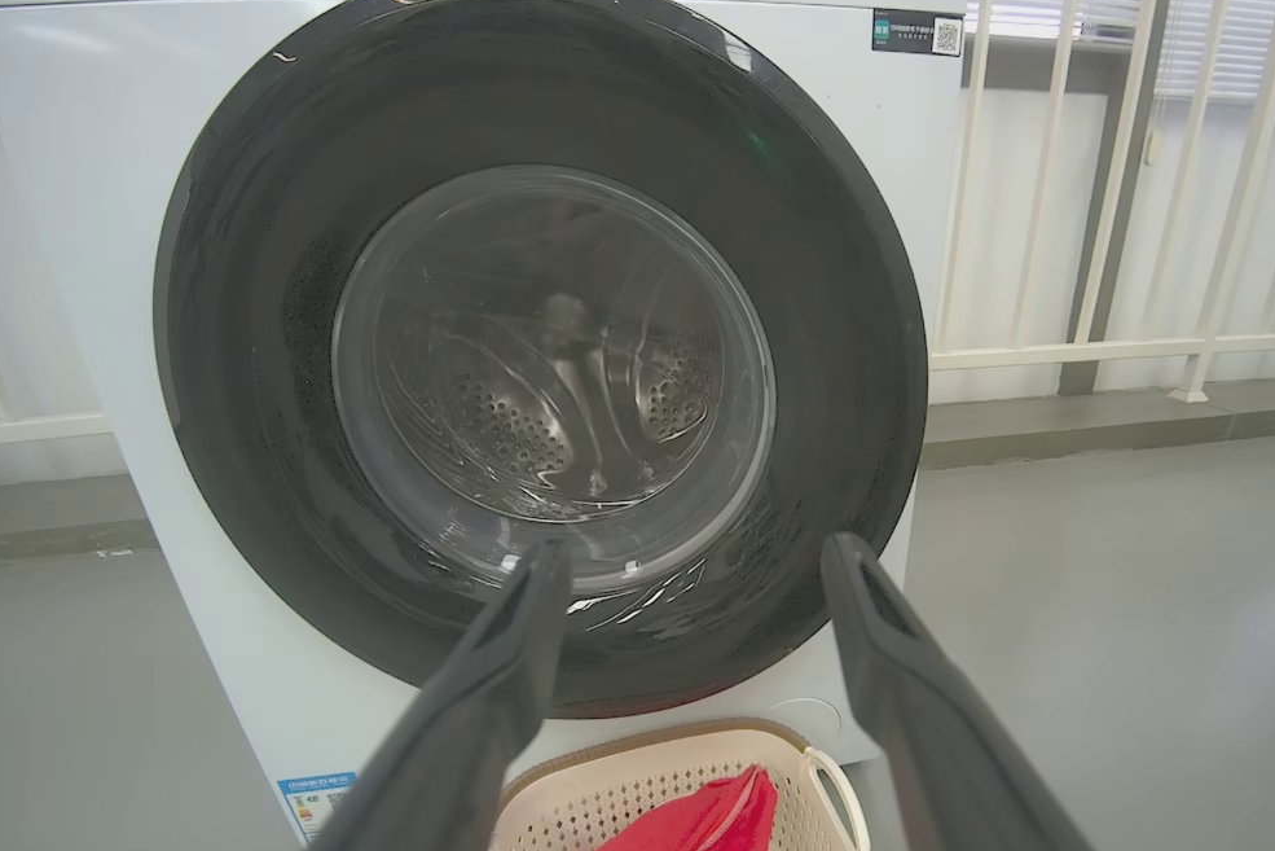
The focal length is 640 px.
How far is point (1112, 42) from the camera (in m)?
1.382
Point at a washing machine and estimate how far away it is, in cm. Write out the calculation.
Location: (491, 242)
Opposite edges: (110, 415), (923, 415)
Span in the image = 923 - 110 = 813 px
Physical span ≈ 55.7 cm
Distance from the camera = focal length * physical span / span in the image = 640 * 55.7 / 813 = 43.8 cm
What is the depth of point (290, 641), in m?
0.509
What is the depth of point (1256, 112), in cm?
147.6
